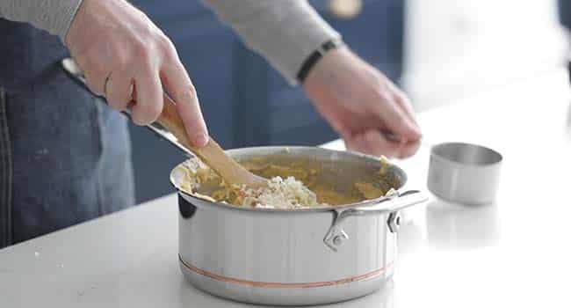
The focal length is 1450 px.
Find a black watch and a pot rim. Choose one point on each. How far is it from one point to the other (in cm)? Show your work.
Black watch: pixel (316, 58), depth ~ 172.8 cm
Pot rim: pixel (291, 210), depth ~ 125.2 cm
Gap in the image plane ~ 16.6 cm
Depth gap = 172.8 - 125.2 = 47.6 cm
Straight-line distance = sqrt(gap in the image plane**2 + depth gap**2) = sqrt(16.6**2 + 47.6**2) = 50.4 cm
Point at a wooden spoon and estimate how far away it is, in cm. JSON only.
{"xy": [208, 150], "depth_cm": 137.6}
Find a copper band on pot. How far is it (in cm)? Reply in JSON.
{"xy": [284, 284], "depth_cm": 128.0}
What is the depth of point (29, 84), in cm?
161.8
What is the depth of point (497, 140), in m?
1.80
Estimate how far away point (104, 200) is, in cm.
173.8
